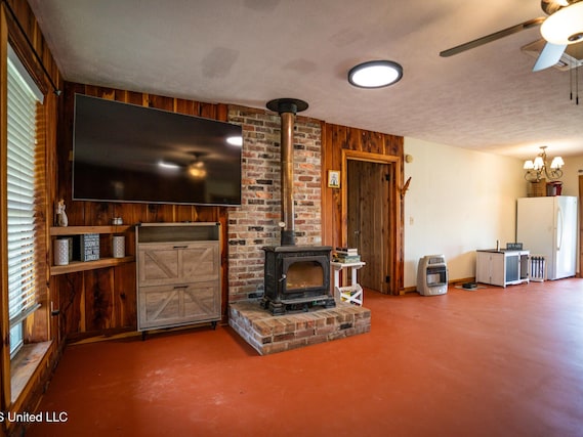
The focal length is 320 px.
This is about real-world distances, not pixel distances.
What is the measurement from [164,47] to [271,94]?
3.54 ft

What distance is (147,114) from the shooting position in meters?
2.91

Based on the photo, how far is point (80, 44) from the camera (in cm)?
226

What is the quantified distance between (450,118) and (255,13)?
2.81 m

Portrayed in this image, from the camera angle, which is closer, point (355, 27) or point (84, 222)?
point (355, 27)

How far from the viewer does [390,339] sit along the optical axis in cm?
292

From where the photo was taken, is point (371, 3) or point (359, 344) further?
point (359, 344)

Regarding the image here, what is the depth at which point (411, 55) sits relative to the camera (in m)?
2.26

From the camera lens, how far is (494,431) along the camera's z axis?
1618 mm

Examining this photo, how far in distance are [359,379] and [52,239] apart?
8.40ft

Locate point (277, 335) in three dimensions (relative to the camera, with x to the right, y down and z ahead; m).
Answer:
(-0.12, 0.98, 2.67)

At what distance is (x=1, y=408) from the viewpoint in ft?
4.67

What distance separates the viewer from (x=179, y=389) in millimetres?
2113

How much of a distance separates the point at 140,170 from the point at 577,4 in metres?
3.05

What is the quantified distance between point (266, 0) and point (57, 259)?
94.0 inches

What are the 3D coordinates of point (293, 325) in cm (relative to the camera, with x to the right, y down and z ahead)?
(2, 93, 275)

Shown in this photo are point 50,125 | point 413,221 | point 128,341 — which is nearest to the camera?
point 50,125

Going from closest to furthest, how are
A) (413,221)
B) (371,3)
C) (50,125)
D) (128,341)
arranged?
(371,3)
(50,125)
(128,341)
(413,221)

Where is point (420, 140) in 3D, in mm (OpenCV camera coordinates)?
(2003, -1203, 4817)

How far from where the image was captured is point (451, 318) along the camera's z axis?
11.4 ft

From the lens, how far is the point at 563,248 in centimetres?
567

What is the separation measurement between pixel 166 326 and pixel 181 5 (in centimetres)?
254

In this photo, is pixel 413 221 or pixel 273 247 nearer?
pixel 273 247
